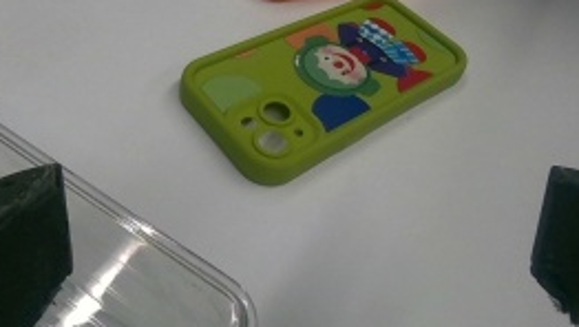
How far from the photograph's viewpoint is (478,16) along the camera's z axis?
0.324 m

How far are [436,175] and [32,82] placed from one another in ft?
0.638

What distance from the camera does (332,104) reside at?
22.7 centimetres

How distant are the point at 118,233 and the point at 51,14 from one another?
0.470 feet

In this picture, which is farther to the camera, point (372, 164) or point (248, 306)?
point (372, 164)

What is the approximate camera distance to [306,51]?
24.9 centimetres

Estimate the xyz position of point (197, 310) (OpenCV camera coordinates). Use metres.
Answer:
(-0.032, 0.051, 0.167)

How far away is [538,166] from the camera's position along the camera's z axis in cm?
24.5

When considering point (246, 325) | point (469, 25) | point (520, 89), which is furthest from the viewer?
point (469, 25)

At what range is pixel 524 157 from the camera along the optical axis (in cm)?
24.7

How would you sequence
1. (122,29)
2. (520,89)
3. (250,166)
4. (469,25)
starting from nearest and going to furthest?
1. (250,166)
2. (122,29)
3. (520,89)
4. (469,25)

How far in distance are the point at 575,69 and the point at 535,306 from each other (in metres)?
0.178

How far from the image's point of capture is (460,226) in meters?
0.212

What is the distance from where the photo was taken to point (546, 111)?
0.275m

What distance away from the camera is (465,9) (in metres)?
0.327

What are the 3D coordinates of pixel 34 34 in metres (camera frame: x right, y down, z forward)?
(-0.132, -0.067, 0.236)

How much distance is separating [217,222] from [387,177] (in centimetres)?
8.1

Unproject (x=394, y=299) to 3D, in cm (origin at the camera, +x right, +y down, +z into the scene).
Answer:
(3.9, 5.1, 18.5)

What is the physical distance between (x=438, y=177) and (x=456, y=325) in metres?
0.070

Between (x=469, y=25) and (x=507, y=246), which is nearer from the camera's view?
(x=507, y=246)

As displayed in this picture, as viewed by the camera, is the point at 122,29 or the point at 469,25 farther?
the point at 469,25

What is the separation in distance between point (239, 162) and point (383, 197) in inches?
2.56

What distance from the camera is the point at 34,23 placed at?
0.241 m
